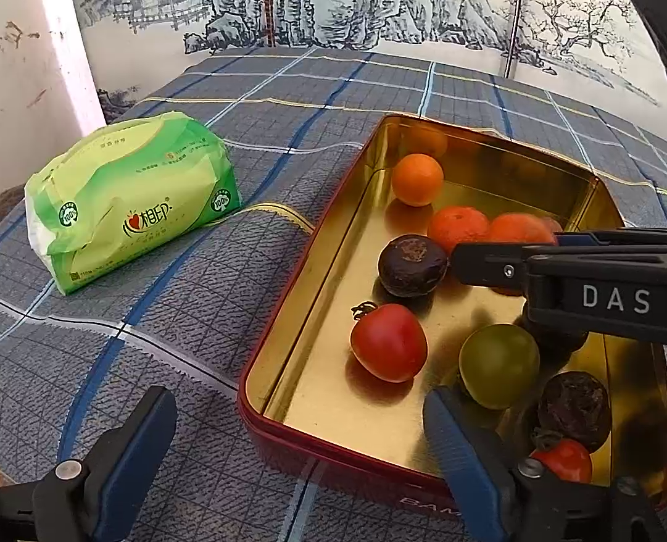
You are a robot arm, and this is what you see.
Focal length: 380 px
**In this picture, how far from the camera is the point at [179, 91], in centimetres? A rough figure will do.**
Roughly 44 cm.

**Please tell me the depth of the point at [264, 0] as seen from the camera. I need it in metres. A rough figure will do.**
Roughly 0.62 m.

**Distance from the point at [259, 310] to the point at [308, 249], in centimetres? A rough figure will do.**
Roughly 5 cm.

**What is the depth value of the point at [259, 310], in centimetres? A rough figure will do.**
Roughly 19 cm.

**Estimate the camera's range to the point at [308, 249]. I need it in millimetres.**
Roughly 156 mm.

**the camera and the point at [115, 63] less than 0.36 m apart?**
No.

